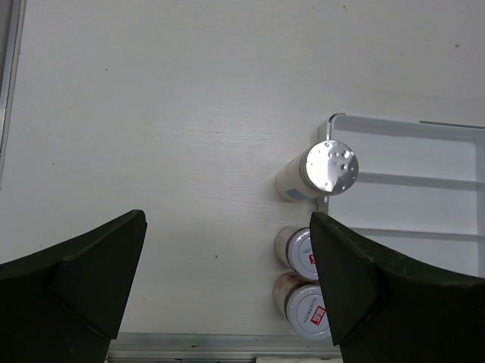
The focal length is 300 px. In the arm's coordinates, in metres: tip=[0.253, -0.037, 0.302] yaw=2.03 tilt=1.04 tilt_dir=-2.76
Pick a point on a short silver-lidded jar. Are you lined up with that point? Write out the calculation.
Short silver-lidded jar: at (326, 170)
Where the gripper would land if lowered vertically: (210, 225)
Error right in the picture ≈ 0.113 m
Error up in the picture ≈ 0.053 m
Picture right, in the arm's axes = (cos(yaw), sin(yaw)) = (cos(2.03), sin(2.03)) = (-0.443, 0.896)
Picture up, in the arm's axes = (-sin(yaw), cos(yaw)) = (-0.896, -0.443)
Move = error right × picture right + error up × picture up = 0.113 × (-0.443, 0.896) + 0.053 × (-0.896, -0.443) = (-0.098, 0.078) m
New position = tip + move = (0.253, -0.037) + (-0.098, 0.078) = (0.155, 0.041) m
Length of the move = √((-0.098)² + 0.078²) = 0.125 m
Lined up (within 0.02 m)? 0.125 ≥ 0.02, so no
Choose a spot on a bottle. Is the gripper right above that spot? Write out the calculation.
Bottle: at (293, 251)
Where the gripper would land if lowered vertically: (210, 225)
Error right in the picture ≈ 0.096 m
Error up in the picture ≈ -0.032 m
Picture right, in the arm's axes = (cos(yaw), sin(yaw)) = (cos(2.03), sin(2.03)) = (-0.443, 0.896)
Picture up, in the arm's axes = (-sin(yaw), cos(yaw)) = (-0.896, -0.443)
Move = error right × picture right + error up × picture up = 0.096 × (-0.443, 0.896) + (-0.032) × (-0.896, -0.443) = (-0.014, 0.100) m
New position = tip + move = (0.253, -0.037) + (-0.014, 0.100) = (0.239, 0.063) m
Length of the move = √((-0.014)² + 0.100²) = 0.101 m
Lined up (within 0.02 m)? 0.101 ≥ 0.02, so no
